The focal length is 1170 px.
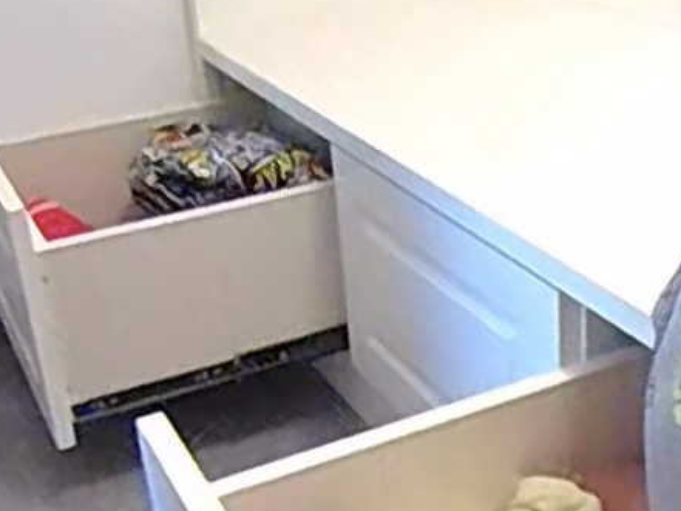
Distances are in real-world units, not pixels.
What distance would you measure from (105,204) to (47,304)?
471 mm

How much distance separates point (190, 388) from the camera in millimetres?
1391

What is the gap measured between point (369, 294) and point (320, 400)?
0.478 feet

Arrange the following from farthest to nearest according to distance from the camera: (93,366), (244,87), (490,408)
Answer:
(244,87) → (93,366) → (490,408)

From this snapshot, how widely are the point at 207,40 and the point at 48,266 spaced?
0.572 metres

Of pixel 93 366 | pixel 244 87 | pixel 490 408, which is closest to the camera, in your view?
pixel 490 408

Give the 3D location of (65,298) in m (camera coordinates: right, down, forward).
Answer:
(-0.304, 0.048, 1.322)

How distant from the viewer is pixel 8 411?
1.534 meters

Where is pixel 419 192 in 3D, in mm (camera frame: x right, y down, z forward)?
(100, -80, 1481)

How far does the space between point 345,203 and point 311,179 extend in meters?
0.049

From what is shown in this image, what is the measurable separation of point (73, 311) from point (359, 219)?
1.157 feet

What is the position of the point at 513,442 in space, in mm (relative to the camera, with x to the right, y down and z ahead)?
(142, 154, 953)

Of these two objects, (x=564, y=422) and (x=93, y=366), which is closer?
(x=564, y=422)

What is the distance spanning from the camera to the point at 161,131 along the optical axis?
169.2 centimetres

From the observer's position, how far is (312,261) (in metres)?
1.419

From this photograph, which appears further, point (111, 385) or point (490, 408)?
point (111, 385)

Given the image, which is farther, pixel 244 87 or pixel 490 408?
pixel 244 87

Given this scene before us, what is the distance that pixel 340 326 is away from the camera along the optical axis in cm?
145.9

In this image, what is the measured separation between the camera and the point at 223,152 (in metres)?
1.449

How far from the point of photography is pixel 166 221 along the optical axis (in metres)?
1.359

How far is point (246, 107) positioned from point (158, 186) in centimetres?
37.2

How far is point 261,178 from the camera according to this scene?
140.6cm

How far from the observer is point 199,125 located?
5.594ft
